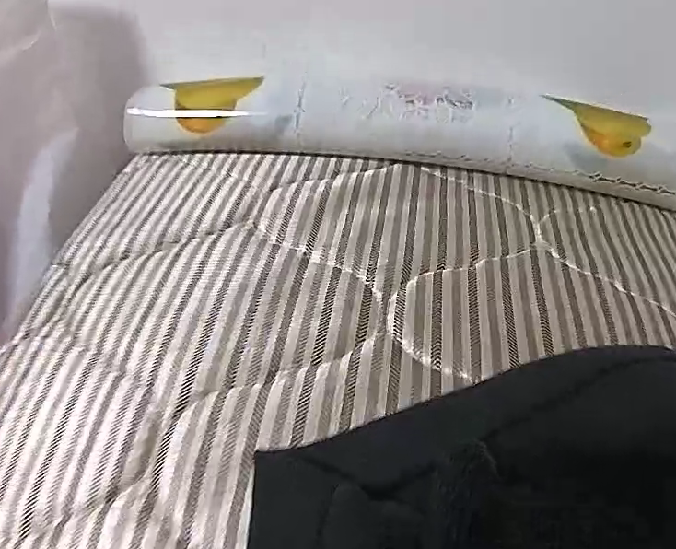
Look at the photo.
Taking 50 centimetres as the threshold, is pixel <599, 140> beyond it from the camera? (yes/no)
No.
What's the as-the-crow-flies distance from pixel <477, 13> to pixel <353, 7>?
Around 7.6 centimetres, point to point.
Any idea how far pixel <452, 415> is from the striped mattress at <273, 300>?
The distance is about 9.8 centimetres.
